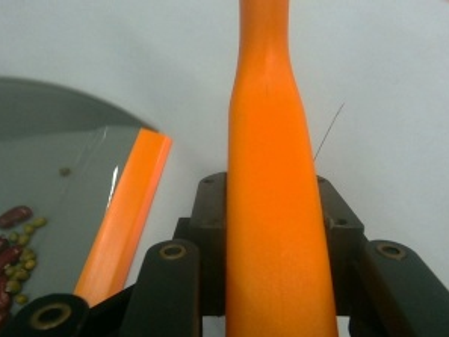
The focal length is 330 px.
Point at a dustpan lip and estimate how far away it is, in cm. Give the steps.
Pixel: (124, 212)
Edges: (106, 212), (144, 226)
Size in pixels = sqrt((144 - 106)^2 + (226 - 212)^2) = 40 px
Physical size ≈ 1.8 cm
Depth = focal length * physical size / size in pixels = 330 * 1.8 / 40 = 14.8 cm
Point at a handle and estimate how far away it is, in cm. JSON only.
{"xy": [272, 219], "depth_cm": 7.7}
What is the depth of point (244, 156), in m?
0.086
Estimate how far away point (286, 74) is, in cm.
10.0
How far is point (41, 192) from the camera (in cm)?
15.9
